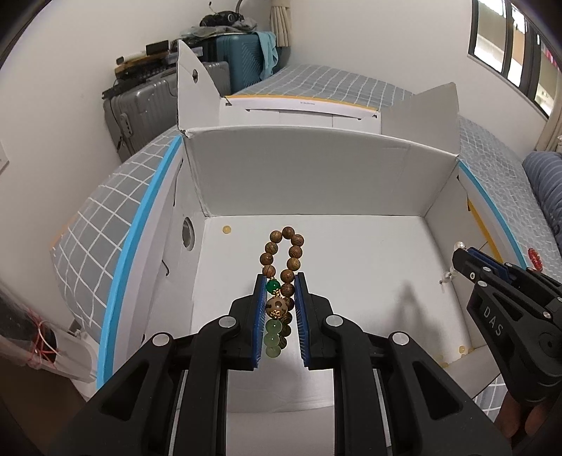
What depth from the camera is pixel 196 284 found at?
20.9 cm

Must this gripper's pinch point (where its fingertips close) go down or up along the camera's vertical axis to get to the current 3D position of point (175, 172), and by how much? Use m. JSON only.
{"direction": "up", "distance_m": 0.082}

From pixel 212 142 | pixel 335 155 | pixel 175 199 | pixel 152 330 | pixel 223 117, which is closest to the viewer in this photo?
pixel 152 330

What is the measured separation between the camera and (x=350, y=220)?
0.273 m

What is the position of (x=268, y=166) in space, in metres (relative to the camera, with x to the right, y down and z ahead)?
(-0.011, -0.065, 0.212)

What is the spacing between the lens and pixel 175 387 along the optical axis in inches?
2.05

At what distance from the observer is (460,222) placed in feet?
0.679

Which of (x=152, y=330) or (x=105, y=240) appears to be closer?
(x=152, y=330)

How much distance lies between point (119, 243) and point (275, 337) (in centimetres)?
24.5

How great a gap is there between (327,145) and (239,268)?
156 millimetres

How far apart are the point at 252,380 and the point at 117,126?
0.754m

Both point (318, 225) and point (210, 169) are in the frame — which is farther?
point (318, 225)

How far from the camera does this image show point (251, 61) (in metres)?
0.715

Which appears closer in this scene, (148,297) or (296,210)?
(148,297)

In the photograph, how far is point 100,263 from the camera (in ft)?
0.682

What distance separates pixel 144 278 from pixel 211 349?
0.076 meters

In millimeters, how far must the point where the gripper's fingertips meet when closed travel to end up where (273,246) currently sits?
25

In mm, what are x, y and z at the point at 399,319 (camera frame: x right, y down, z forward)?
(128, 95, 192)

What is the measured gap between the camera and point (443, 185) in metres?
0.235

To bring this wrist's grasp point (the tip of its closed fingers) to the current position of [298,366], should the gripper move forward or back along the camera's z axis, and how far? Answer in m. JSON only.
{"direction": "forward", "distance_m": 0.035}

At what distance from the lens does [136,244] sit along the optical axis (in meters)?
0.104

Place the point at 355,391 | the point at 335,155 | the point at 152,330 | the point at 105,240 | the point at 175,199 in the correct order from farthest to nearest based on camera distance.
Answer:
the point at 105,240
the point at 335,155
the point at 175,199
the point at 152,330
the point at 355,391

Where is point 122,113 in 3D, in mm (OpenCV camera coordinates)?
(-459, -343, 434)

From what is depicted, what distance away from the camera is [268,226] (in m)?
0.259

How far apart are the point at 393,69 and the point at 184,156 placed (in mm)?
1184

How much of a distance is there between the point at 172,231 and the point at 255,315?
0.116 metres

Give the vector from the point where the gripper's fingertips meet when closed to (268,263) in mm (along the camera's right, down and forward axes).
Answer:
(-6, -14, -1)
